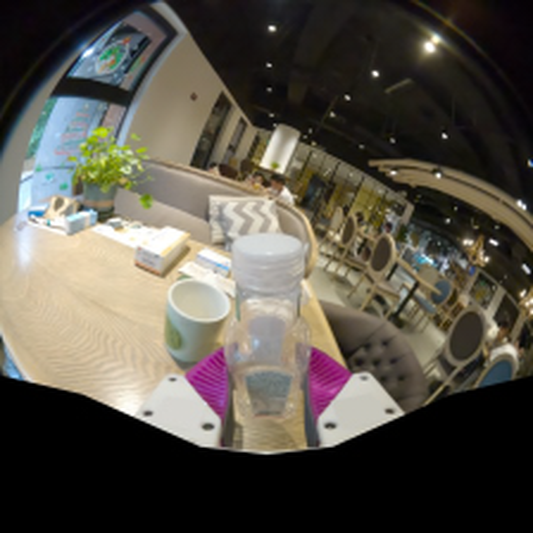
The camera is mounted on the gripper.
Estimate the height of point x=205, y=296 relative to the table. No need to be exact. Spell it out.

eight centimetres

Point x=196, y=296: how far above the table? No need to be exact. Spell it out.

seven centimetres

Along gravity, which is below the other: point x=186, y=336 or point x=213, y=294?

point x=186, y=336

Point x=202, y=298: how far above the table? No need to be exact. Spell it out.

seven centimetres

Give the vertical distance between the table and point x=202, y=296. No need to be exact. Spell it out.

eight centimetres

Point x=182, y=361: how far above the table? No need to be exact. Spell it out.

zero centimetres

